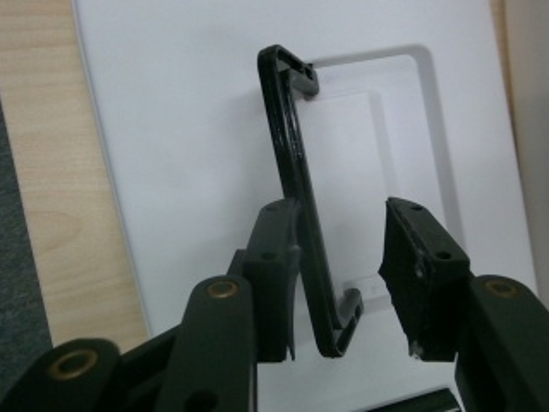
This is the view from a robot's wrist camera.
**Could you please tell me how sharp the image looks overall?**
Slightly soft and grainy

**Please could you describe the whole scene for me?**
Two black gripper fingers reach in from the bottom of the picture, on either side of the lower part of a thin black handle-like piece. The piece is on a white panel with a recessed area, and the panel rests on a light wood surface. A strip of dark grey shows at the left edge.

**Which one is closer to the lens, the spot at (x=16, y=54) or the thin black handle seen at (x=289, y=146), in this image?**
The thin black handle seen at (x=289, y=146).

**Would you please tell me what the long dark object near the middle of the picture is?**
It is a thin black handle-like bar with bent ends.

